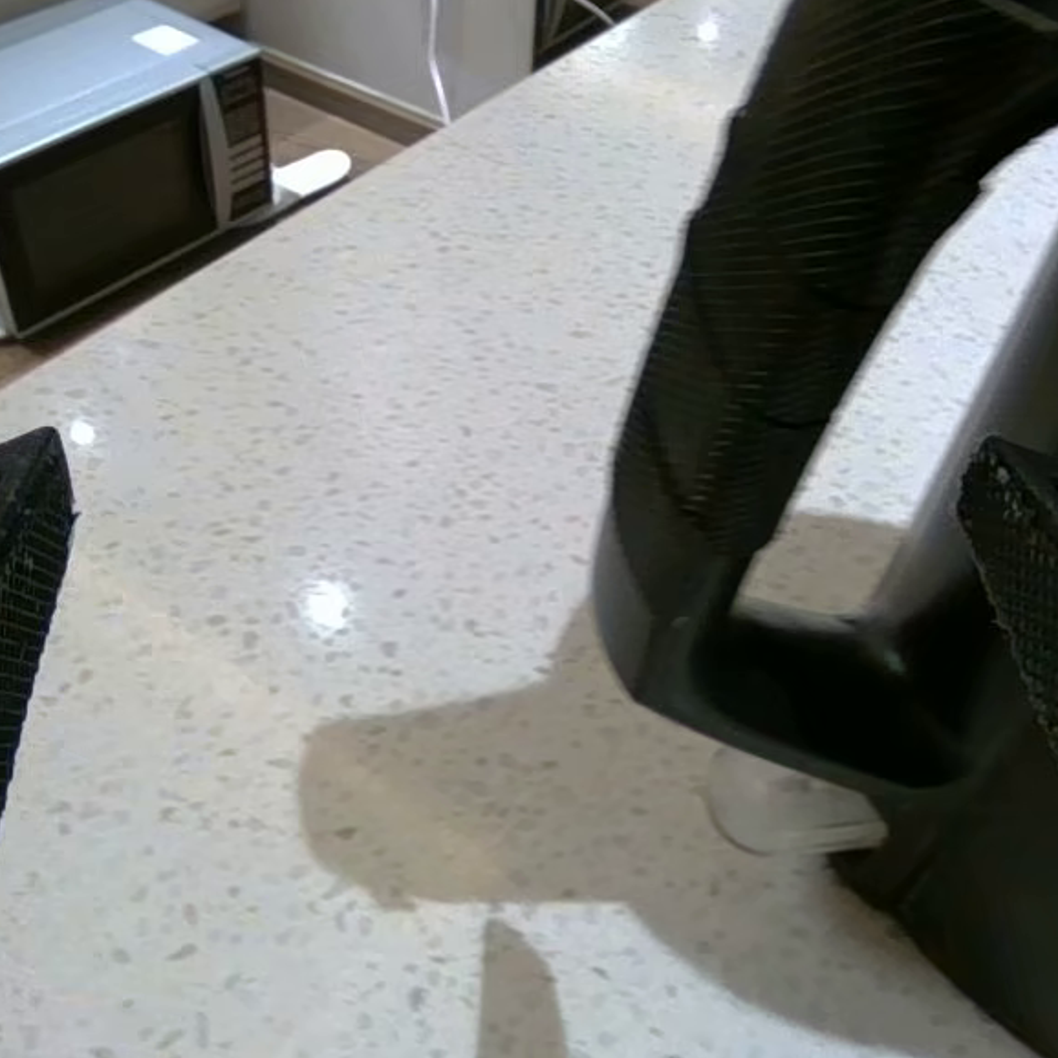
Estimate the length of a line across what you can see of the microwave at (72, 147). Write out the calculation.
Physical span ≈ 39.8 cm
Edges: (26, 17), (122, 285)
Apparent span = √((122 − 26)² + (285 − 17)²) = 285 px
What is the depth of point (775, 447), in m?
0.136
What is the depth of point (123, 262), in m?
1.613
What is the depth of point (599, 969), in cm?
21.4
